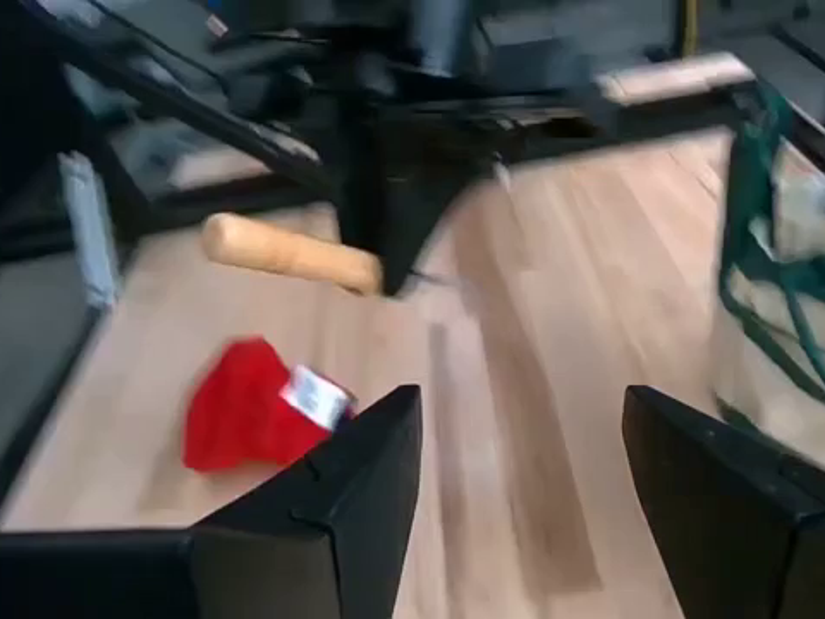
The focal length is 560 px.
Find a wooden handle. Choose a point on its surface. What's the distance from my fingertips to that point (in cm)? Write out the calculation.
Where the fingertips would meet: at (533, 404), depth ~ 10.9 cm
Wooden handle: at (246, 243), depth ~ 18.8 cm
Ahead = object depth - fingertip depth = 18.8 - 10.9 = 7.9 cm
Right of the fingertips ~ -9.0 cm
Down from the fingertips ~ -4.1 cm
Total distance = sqrt(ahead**2 + right**2 + down**2) = sqrt(7.9**2 + (-9.0)**2 + (-4.1)**2) = 12.7 cm
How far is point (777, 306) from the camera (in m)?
0.276
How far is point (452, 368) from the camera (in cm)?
44.1
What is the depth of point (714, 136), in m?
0.626
